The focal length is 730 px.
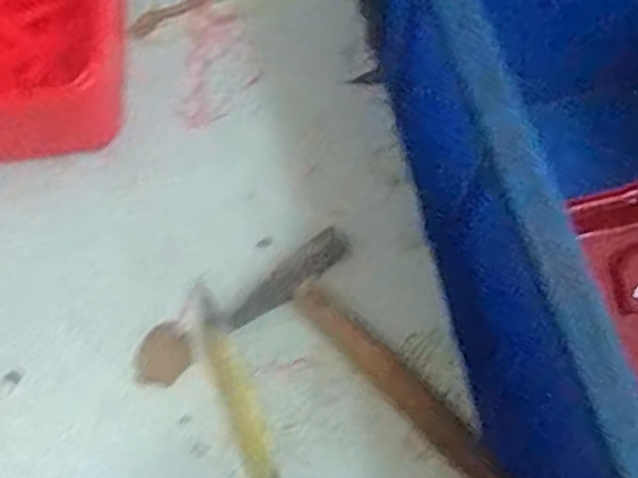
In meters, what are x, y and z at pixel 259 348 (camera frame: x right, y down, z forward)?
(-0.037, 0.069, 0.453)

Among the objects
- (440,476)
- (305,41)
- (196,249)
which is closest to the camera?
(440,476)

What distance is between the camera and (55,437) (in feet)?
1.459

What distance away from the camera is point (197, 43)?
54.5cm

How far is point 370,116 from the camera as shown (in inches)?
20.46

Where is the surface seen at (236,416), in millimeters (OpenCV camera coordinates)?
(-50, 109, 441)

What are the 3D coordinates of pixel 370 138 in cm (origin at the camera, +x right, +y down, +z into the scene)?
(3.6, -7.0, 51.2)

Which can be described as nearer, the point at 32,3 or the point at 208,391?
the point at 208,391

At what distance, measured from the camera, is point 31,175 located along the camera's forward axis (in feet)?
1.653

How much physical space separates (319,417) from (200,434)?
73 mm

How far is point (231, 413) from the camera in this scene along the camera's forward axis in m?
0.443

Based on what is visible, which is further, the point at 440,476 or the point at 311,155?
the point at 311,155

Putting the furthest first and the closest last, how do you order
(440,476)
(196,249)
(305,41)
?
(305,41)
(196,249)
(440,476)

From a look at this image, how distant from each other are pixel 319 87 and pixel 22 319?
10.17 inches

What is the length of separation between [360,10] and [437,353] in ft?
0.871

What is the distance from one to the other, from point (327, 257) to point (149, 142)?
0.151m

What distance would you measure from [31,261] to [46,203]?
42mm

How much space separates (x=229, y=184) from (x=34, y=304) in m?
0.150

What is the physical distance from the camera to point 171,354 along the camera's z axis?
45.7 centimetres

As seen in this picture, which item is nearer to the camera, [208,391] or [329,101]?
[208,391]

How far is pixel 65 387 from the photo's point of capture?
0.455 meters

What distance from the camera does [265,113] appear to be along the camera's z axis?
1.709 ft

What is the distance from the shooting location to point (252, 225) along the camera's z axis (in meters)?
0.487
